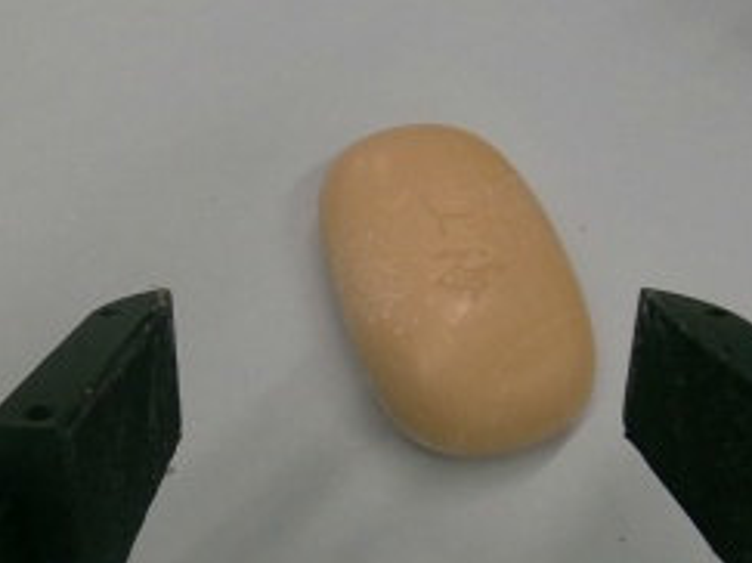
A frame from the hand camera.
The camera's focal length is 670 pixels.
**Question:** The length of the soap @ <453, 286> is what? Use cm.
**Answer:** Around 8.9 centimeters

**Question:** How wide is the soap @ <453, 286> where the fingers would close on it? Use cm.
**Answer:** Around 5.6 centimeters

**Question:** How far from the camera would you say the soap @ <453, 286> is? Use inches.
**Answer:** Around 6.1 inches

